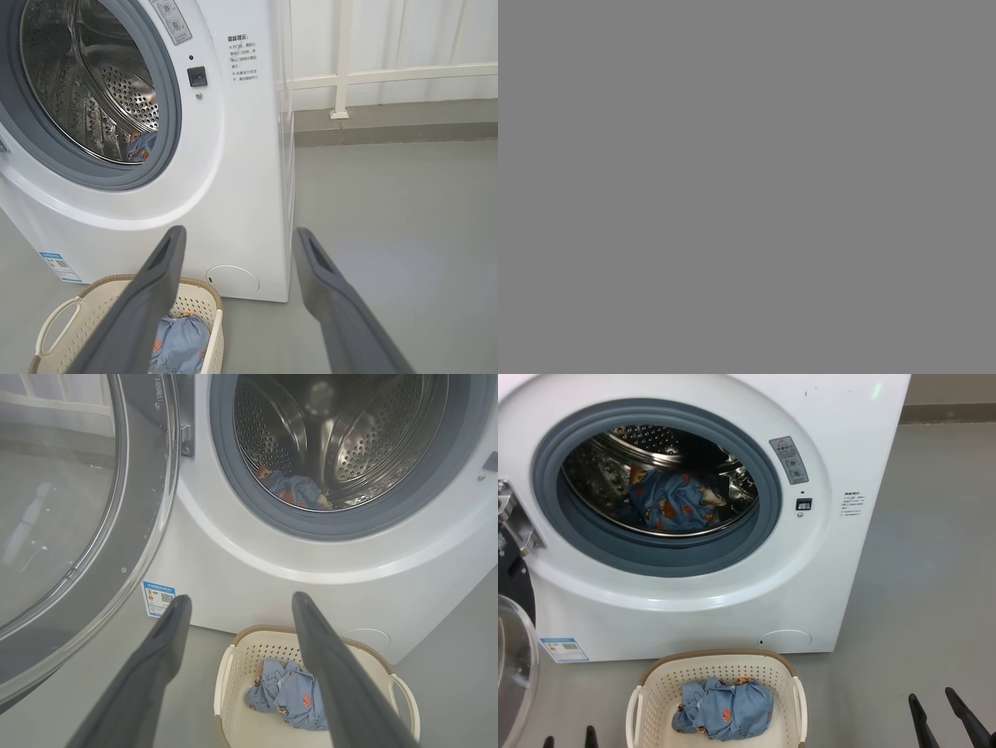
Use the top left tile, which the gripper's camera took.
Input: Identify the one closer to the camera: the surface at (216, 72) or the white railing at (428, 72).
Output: surface at (216, 72)
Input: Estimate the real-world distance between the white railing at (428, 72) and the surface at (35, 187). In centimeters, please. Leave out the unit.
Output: 124
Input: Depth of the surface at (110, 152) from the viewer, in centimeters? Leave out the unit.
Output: 55
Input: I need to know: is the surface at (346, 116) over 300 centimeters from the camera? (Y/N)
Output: N
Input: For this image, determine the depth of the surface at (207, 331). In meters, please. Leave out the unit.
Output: 0.46
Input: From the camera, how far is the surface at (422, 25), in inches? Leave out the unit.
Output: 37
